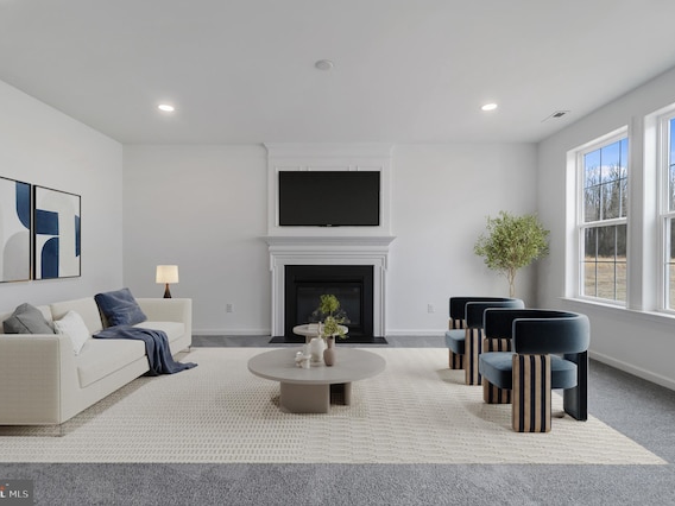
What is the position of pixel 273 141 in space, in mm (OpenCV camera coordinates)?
(-906, -1578, 5580)

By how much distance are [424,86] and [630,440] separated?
321 cm

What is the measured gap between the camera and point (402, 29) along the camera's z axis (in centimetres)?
279

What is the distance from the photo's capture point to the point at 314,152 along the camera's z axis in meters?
5.68

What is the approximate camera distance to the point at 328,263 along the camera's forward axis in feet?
18.7

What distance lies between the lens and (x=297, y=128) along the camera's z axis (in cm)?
504

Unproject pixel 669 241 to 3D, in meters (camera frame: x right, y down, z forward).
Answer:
(3.09, -0.11, 3.71)

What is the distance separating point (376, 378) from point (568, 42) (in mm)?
3211

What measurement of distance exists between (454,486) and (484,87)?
11.1 feet

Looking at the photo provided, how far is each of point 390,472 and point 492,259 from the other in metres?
3.81

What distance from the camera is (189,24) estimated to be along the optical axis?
2720 mm

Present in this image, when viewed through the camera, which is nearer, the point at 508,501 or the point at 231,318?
the point at 508,501

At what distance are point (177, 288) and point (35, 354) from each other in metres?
3.20

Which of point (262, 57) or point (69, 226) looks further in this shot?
point (69, 226)

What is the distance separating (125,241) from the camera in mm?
5760

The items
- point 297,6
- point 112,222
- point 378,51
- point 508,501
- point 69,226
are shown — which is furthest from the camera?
point 112,222

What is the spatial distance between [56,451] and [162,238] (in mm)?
3771

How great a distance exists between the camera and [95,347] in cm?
329

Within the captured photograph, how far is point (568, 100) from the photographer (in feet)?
13.6

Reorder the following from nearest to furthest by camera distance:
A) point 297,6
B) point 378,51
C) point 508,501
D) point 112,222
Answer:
point 508,501, point 297,6, point 378,51, point 112,222

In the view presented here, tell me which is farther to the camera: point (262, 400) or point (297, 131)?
point (297, 131)

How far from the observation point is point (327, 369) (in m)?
2.99

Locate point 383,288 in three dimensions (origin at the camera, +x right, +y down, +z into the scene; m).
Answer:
(0.66, 0.51, 5.69)
